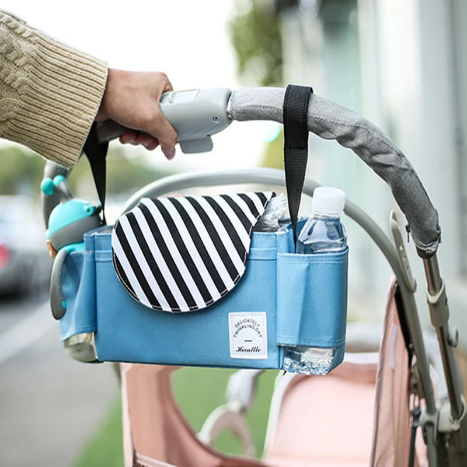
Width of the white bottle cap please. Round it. 3 cm
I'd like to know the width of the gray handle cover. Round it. 3 cm
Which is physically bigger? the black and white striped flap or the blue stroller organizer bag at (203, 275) The blue stroller organizer bag
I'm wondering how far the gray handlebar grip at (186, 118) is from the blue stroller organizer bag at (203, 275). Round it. 17 cm
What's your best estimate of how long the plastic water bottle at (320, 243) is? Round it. 20 cm
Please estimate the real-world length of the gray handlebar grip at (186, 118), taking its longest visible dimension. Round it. 14 cm
